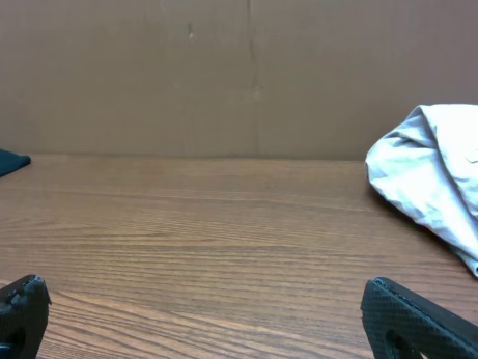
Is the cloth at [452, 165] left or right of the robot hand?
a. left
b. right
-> b
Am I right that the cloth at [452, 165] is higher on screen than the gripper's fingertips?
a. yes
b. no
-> a
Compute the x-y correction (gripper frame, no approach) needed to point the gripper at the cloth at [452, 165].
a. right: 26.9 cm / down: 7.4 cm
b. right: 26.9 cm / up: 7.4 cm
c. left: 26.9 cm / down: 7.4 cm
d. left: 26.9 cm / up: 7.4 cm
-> a
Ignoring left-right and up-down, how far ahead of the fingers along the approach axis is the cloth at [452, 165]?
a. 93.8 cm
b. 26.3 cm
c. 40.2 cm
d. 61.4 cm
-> b
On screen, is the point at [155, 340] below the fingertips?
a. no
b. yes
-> b
